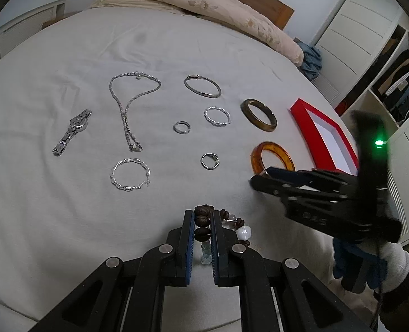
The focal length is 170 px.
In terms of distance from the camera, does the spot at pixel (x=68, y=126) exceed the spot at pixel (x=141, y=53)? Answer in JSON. {"value": false}
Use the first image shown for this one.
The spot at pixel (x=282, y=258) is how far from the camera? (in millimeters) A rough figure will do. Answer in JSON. {"value_mm": 156}
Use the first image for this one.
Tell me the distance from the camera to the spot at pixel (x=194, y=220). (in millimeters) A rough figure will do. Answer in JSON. {"value_mm": 106}
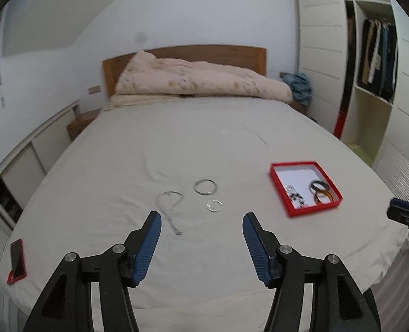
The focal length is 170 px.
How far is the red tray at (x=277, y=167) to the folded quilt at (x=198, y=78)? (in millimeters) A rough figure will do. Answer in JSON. {"value_mm": 1138}
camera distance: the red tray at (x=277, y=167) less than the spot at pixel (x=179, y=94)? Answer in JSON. {"value": true}
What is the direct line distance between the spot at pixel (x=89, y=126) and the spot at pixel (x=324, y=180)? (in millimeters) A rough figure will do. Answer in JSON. {"value_mm": 1504}
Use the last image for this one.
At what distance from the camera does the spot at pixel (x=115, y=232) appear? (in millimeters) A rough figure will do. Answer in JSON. {"value_mm": 392}
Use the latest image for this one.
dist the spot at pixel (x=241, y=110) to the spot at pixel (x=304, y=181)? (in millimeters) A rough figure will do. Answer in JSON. {"value_mm": 779}
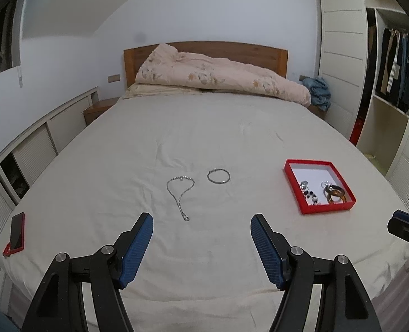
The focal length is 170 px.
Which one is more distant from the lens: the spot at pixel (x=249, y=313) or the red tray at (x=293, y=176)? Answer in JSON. {"value": "red tray at (x=293, y=176)"}
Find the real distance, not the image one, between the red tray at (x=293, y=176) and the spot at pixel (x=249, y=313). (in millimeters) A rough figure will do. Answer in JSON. {"value_mm": 395}
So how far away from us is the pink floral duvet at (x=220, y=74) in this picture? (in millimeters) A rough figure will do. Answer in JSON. {"value_mm": 1330}
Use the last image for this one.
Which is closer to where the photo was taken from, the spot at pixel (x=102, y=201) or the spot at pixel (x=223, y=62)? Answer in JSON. {"value": "spot at pixel (x=102, y=201)"}
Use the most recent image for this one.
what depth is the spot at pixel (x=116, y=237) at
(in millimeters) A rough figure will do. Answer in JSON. {"value_mm": 339}
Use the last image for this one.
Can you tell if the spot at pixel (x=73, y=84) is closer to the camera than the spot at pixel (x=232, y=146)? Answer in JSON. {"value": false}
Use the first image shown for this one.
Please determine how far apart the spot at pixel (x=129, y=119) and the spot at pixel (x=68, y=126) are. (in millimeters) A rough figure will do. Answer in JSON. {"value_mm": 78}
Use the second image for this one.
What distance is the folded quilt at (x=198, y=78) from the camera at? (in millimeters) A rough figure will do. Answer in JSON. {"value_mm": 1351}
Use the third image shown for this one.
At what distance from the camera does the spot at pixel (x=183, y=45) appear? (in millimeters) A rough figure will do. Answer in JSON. {"value_mm": 1479}
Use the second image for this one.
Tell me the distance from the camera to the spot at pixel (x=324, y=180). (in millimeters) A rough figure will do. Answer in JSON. {"value_mm": 506}
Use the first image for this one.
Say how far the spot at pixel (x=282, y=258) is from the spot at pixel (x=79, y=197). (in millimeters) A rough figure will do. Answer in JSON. {"value_mm": 214}
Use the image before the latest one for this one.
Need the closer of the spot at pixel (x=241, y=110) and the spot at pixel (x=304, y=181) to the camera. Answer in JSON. {"value": "spot at pixel (x=304, y=181)"}
